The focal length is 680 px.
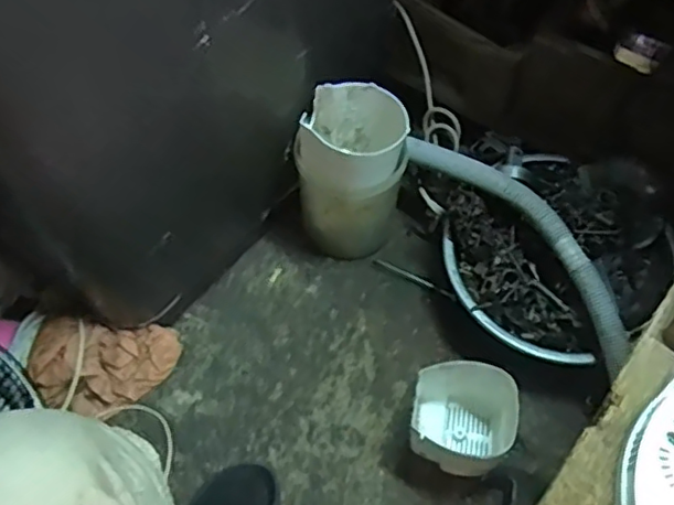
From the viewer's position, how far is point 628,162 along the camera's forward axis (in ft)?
2.779

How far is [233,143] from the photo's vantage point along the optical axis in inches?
32.00

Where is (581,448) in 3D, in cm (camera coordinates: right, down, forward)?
(18.0, 14.3, 50.0)

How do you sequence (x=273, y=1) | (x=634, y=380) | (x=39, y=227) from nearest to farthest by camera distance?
(x=634, y=380), (x=273, y=1), (x=39, y=227)

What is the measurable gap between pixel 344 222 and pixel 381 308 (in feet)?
0.469

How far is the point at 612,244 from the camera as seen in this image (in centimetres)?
80.8

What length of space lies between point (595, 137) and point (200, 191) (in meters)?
0.510

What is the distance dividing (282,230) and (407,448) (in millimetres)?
337

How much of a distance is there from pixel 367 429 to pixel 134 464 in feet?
1.514

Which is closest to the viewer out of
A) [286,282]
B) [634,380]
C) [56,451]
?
[56,451]

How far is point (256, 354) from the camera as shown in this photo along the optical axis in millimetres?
894

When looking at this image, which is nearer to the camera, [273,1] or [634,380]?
[634,380]

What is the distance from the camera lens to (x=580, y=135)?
0.886 metres

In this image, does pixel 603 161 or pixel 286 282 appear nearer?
pixel 603 161

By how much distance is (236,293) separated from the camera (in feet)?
3.074

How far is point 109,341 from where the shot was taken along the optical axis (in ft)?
2.771

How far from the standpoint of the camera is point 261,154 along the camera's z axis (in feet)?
2.799

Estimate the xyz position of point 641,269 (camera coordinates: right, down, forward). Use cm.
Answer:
(38.2, 2.1, 83.3)

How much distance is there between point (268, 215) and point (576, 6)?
1.617ft

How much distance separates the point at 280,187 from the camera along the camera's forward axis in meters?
0.922

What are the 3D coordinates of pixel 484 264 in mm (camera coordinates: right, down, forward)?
(189, 14, 865)

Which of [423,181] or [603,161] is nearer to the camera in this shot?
[603,161]

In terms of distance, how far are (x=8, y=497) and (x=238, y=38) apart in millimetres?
496
